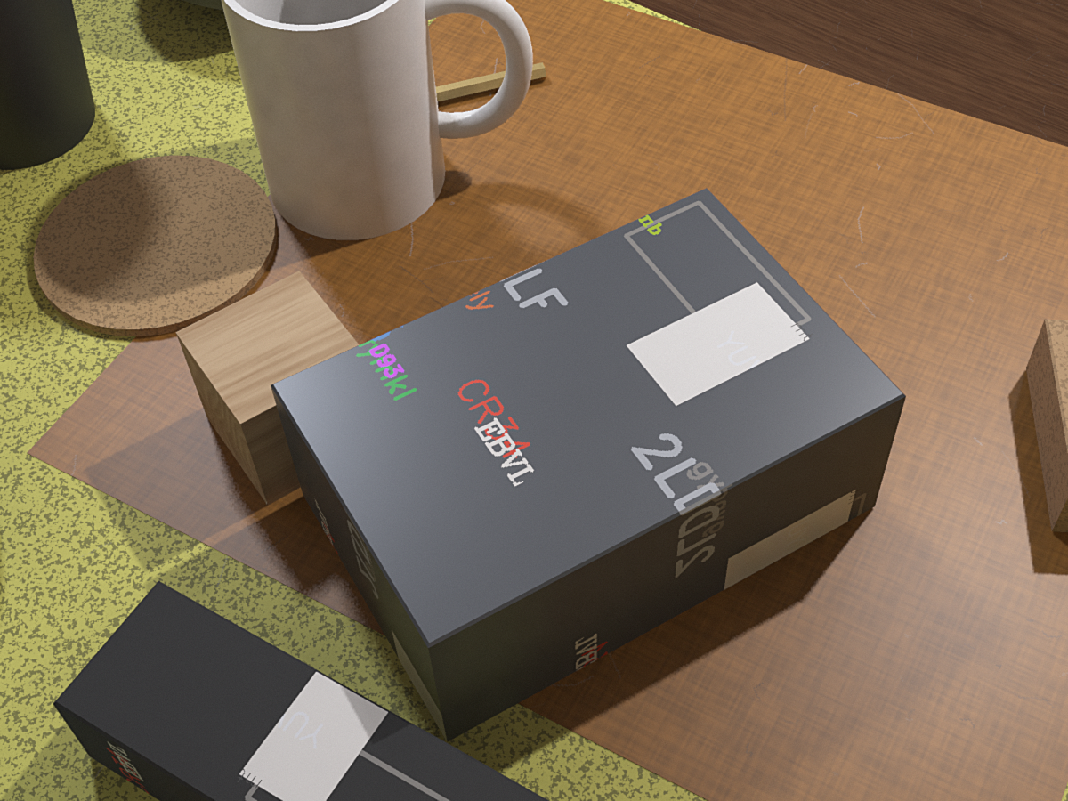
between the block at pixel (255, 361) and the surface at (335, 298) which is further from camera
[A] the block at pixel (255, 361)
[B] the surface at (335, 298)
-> [B]
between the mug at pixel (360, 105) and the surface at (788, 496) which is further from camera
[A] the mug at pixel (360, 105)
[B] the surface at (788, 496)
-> [A]
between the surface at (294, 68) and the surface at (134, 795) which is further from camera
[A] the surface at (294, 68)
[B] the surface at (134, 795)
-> [A]
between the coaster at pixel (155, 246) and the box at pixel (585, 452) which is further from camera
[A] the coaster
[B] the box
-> [A]
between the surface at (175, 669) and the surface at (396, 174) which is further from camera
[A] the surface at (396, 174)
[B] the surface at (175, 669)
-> [A]
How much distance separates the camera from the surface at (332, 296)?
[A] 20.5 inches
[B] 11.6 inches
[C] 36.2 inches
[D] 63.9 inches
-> [A]
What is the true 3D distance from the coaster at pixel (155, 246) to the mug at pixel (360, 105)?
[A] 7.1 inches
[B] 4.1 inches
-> [B]
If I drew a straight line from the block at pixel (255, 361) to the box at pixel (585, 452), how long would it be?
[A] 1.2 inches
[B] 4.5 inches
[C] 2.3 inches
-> [B]
